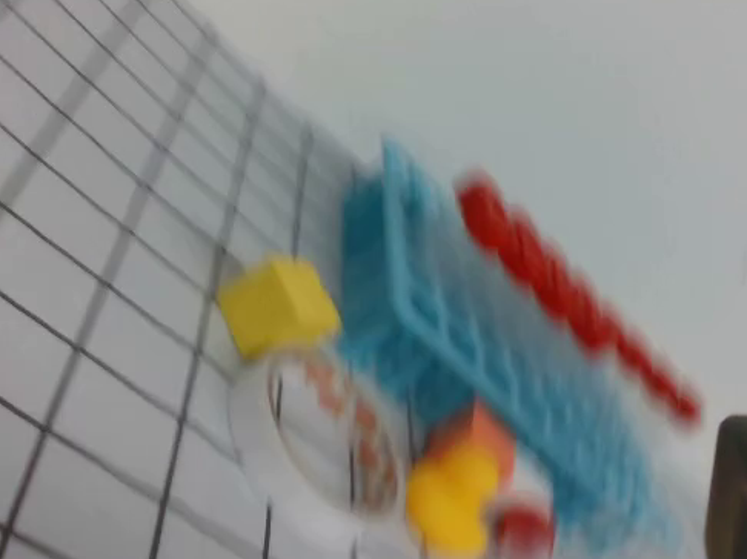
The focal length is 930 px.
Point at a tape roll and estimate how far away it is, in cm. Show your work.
Position in the image: (274, 455)
Endpoints: (271, 355), (358, 535)
Size in the image = √((358 − 271)² + (535 − 355)²) = 200 px
True size ≈ 8.3 cm
Depth = focal length × true size ÷ size in the image = 930 × 8.3 ÷ 200 = 38.6 cm
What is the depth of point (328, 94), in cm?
62.6
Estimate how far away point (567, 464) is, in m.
0.526
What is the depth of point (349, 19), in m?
0.601
